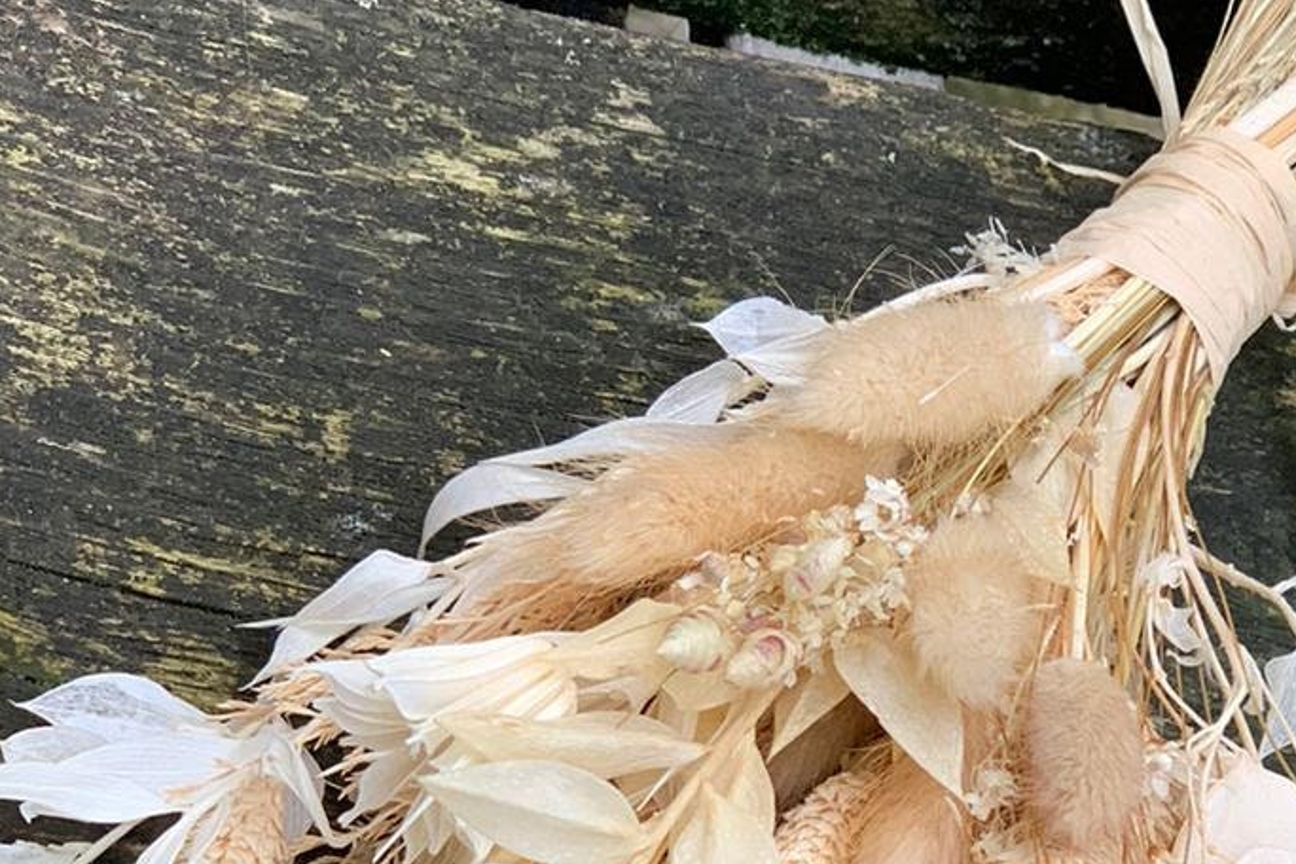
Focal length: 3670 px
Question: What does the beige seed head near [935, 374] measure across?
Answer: 0.021 metres

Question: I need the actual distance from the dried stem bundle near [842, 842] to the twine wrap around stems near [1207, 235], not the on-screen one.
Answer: 0.115 metres

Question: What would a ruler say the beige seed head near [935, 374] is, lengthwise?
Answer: 0.039 metres

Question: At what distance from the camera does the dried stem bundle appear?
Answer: 0.516 metres

